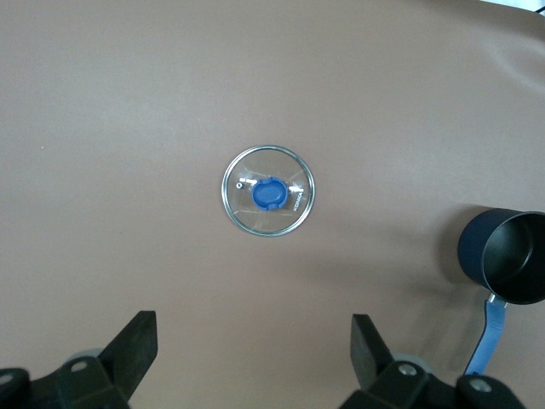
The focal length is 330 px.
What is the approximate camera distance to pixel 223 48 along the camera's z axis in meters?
0.585

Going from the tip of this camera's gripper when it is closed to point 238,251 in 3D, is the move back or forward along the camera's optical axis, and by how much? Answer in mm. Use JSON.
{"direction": "forward", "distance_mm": 471}

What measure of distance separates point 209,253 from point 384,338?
1.304ft

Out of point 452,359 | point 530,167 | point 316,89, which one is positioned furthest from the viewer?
point 452,359

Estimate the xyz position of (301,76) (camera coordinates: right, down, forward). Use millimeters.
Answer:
(48, -240, 598)

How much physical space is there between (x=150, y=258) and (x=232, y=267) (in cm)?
15.6

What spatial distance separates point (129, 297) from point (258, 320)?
25.6 cm

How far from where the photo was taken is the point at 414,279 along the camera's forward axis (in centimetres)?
66.1

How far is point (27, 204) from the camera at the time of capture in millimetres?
603

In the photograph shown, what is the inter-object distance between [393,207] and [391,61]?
271 mm

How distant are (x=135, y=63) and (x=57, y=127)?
7.18 inches

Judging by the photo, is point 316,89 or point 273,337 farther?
point 273,337

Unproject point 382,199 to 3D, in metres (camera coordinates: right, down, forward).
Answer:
(0.208, -0.016, 0.637)

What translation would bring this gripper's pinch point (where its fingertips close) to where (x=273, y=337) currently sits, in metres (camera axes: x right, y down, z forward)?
(0.007, 0.198, 0.498)

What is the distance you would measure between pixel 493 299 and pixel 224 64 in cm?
65.0

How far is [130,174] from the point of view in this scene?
1.986 feet

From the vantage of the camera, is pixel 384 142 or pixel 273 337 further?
pixel 273 337

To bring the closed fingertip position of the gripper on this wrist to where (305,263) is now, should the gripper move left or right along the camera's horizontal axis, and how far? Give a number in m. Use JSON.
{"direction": "right", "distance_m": 0.069}

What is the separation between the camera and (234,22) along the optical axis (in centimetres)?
58.0

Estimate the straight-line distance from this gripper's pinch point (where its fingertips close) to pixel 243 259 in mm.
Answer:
477

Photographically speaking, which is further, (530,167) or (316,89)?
(530,167)

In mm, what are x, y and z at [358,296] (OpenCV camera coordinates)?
(166, 178, 660)

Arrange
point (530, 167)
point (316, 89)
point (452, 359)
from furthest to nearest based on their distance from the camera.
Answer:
point (452, 359) > point (530, 167) > point (316, 89)

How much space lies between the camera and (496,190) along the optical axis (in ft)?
2.119

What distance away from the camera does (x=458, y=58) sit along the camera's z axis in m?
0.609

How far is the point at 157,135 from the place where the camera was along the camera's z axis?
59.8cm

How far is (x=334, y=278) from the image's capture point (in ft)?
2.139
